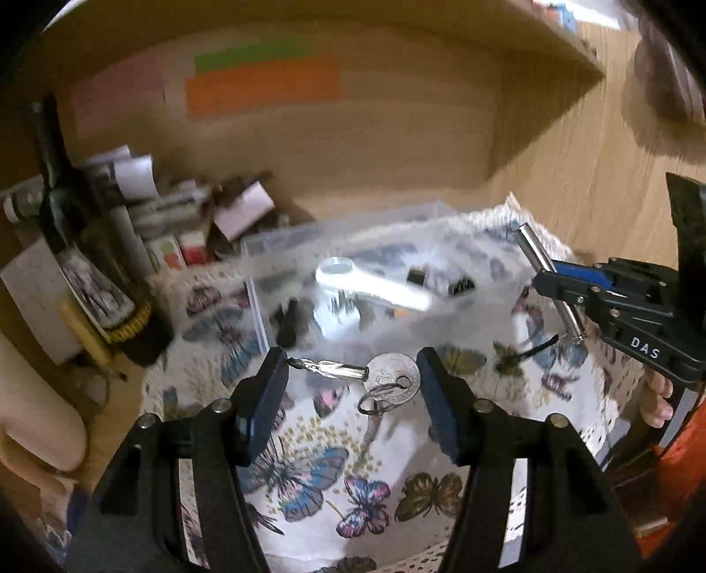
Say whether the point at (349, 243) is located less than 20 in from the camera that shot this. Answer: yes
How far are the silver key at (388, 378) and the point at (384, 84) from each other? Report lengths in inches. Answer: ~15.2 in
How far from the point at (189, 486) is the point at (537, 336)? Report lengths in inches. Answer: ~14.9 in
